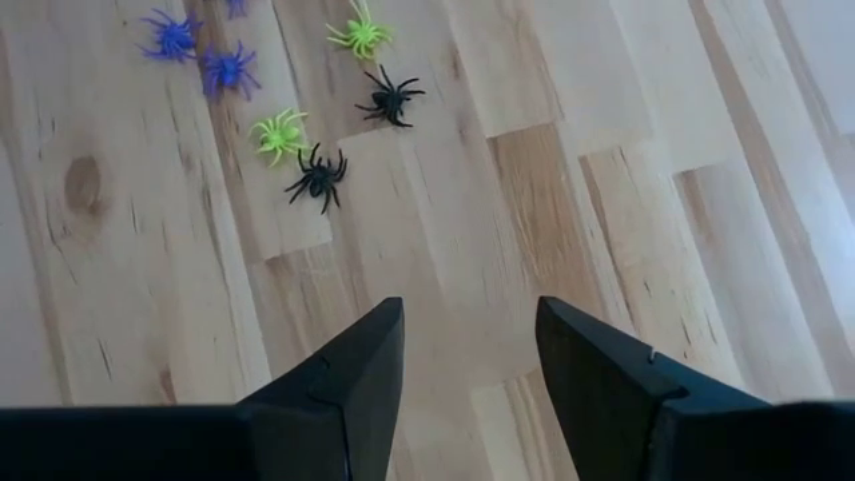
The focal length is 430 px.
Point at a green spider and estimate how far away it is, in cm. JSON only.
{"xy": [281, 138], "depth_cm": 21.7}
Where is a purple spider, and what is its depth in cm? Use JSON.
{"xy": [223, 66], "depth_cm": 22.1}
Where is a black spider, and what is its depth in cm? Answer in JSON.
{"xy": [390, 98], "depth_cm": 22.3}
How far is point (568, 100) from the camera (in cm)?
23.1
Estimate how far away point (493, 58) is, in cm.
23.1
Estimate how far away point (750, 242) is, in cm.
22.7
